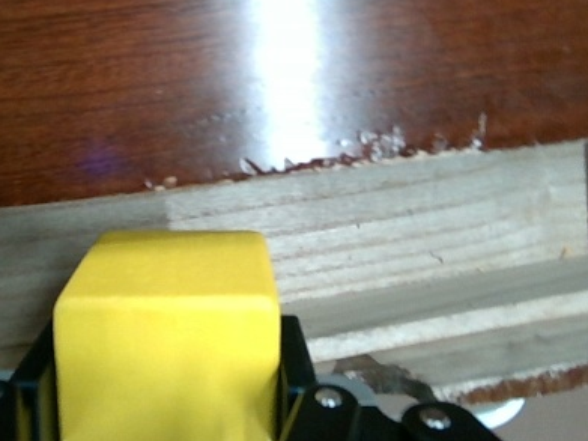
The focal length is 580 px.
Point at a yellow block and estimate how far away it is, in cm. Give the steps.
Pixel: (164, 316)
Edge pixels: (56, 362), (278, 362)
Apparent size = 278 - 56 = 222 px
Physical size: about 4.8 cm
Distance = focal length * physical size / apparent size = 580 * 4.8 / 222 = 12.5 cm
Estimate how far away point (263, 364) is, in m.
0.125
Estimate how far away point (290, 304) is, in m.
0.249
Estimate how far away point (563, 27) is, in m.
0.170
